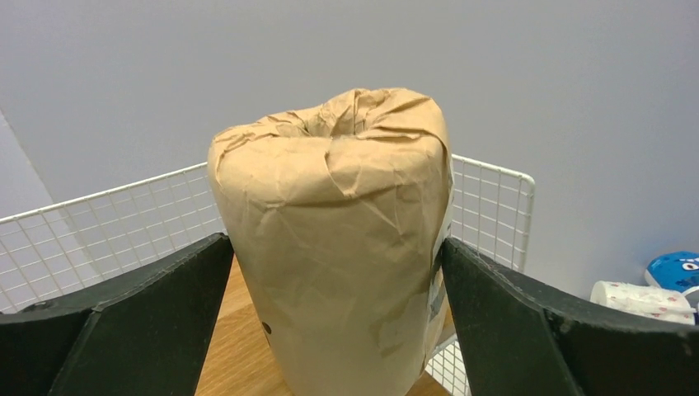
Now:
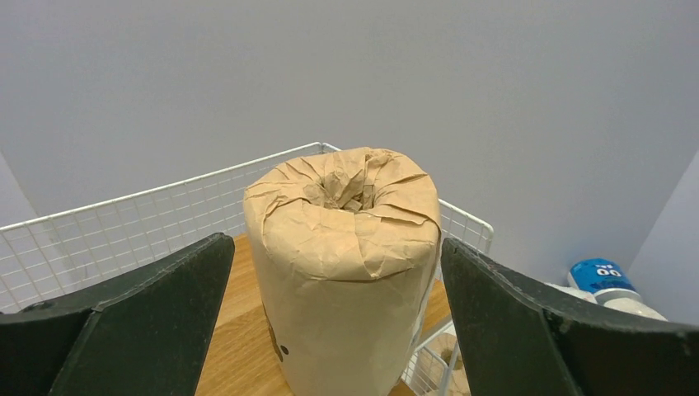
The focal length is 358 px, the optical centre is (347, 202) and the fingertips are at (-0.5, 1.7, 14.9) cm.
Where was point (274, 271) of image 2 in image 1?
[231, 211]
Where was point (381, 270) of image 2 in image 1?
[357, 185]
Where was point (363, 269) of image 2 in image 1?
[330, 182]
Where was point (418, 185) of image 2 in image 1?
[418, 109]
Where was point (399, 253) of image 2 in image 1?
[382, 164]
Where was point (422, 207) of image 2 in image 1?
[420, 123]
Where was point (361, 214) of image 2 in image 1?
[341, 139]
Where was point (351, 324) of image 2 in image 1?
[335, 276]
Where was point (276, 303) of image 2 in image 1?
[242, 258]
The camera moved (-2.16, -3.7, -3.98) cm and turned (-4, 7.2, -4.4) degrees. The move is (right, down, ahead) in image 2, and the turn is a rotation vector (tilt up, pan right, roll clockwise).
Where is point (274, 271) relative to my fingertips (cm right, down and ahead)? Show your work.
In image 1: (231, 211)
Lens distortion: small
Without the rotation = (231, 211) rotated by (4, -7.2, 4.4) degrees = (179, 175)
Disparity in y = 175 - 271 = -96 px
Pixels from centre = 175 - 202 = -27 px
Depth = (focal length · move down - pixels from centre · move ahead) / disparity = (358 · (-3.7) - (-27) · (-3.98)) / (-96) = (-1324.6 - 107.46) / (-96) = -1432.06 / (-96) = 14.9 cm
Right of the camera = (x - centre x) · depth / focal length = (274 - 347) · 14.9 / 358 = -3.0 cm
Down from the camera = (y - centre y) · depth / focal length = (271 - 202) · 14.9 / 358 = 2.9 cm
From the fingertips = (right, down, depth) - fingertips = (-3.0, 2.9, 14.9) - (-0.5, 1.7, 14.9) = (-2.5, 1.2, 0.0) cm
Between the fingers? maybe
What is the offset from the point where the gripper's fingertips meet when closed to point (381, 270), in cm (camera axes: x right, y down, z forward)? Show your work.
In image 1: (357, 185)
Lens distortion: small
Without the rotation = (357, 185) rotated by (4, -7.2, 4.4) degrees = (314, 159)
Disparity in y = 159 - 270 = -111 px
Pixels from centre = 159 - 202 = -43 px
Depth = (focal length · move down - pixels from centre · move ahead) / disparity = (358 · (-3.7) - (-43) · (-3.98)) / (-111) = (-1324.6 - 171.14) / (-111) = -1495.74 / (-111) = 13.5 cm
Right of the camera = (x - centre x) · depth / focal length = (381 - 347) · 13.5 / 358 = 1.3 cm
Down from the camera = (y - centre y) · depth / focal length = (270 - 202) · 13.5 / 358 = 2.6 cm
From the fingertips = (right, down, depth) - fingertips = (1.3, 2.6, 13.5) - (-0.5, 1.7, 14.9) = (1.8, 0.9, -1.4) cm
Between the fingers? yes
